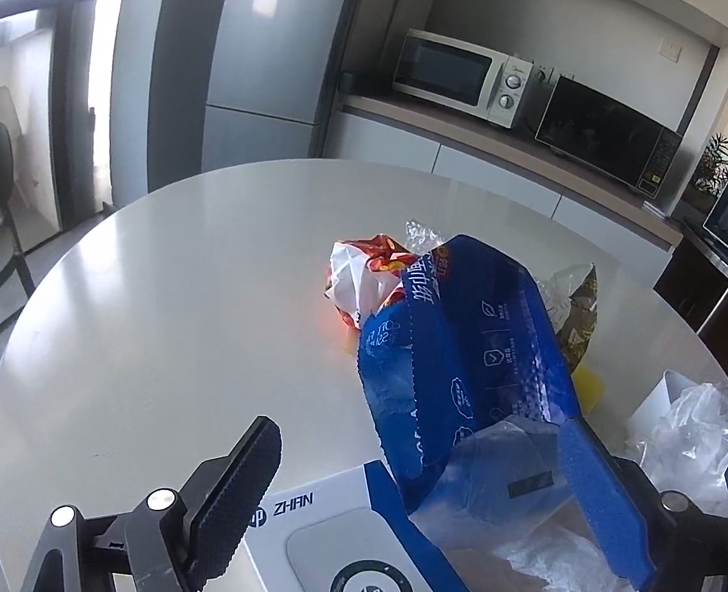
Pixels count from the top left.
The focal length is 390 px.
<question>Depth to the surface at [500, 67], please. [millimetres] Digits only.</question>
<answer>1099</answer>
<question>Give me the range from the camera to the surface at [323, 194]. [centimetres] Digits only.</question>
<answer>50.6</answer>
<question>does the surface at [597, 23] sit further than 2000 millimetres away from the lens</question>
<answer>No</answer>
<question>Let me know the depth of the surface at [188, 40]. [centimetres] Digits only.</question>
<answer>126.5</answer>
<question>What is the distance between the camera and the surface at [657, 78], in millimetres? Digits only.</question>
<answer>1098</answer>
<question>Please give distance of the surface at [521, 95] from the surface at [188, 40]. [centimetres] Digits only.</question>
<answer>132.8</answer>
